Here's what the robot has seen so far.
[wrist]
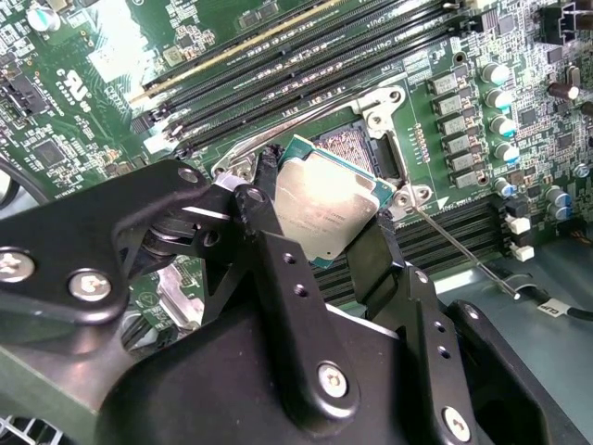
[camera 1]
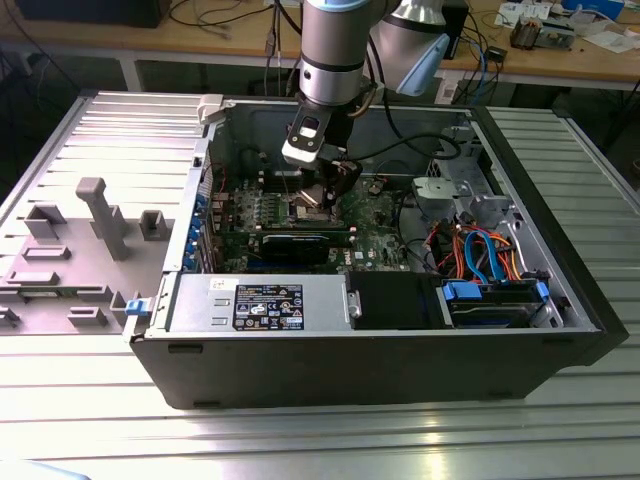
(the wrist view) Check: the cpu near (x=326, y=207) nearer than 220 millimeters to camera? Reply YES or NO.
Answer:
YES.
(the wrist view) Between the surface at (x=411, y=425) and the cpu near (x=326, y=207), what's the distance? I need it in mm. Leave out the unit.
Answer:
88
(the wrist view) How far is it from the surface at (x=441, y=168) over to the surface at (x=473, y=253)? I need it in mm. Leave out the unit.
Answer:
62
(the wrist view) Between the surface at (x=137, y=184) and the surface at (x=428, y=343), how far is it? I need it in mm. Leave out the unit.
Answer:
80
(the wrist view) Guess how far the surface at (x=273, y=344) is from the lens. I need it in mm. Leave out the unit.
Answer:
71
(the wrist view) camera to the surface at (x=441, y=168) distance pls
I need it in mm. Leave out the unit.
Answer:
192
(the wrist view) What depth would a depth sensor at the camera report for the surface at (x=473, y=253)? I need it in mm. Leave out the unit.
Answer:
220
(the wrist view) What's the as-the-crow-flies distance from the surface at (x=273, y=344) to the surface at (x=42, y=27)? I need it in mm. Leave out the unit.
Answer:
162
